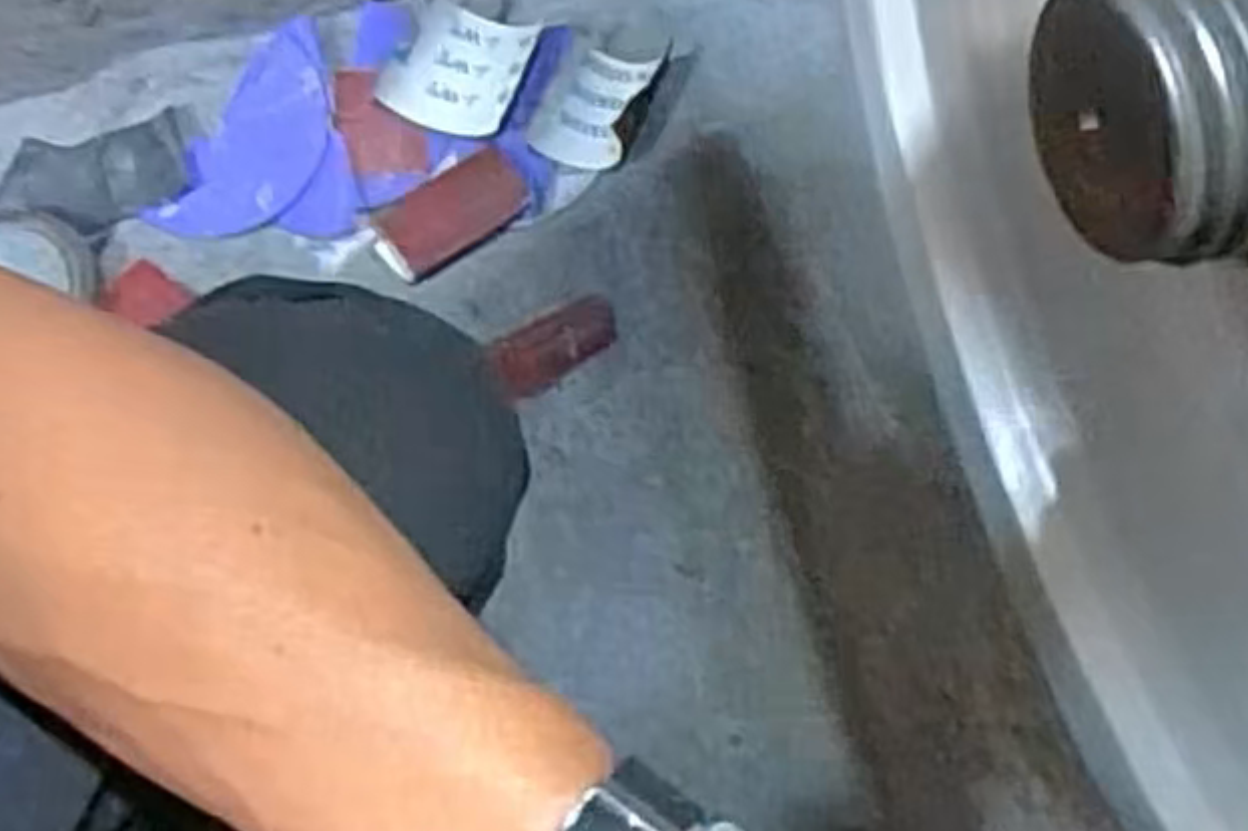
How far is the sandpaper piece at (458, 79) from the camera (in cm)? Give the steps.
Edge pixels: (476, 11), (427, 131)
Real size ≈ 8.6 cm
Apparent size = √((476 - 427)² + (131 - 11)²) = 130 px
Focal length ≈ 1400 px
Depth = focal length · real size / apparent size = 1400 · 8.6 / 130 = 92.6 cm
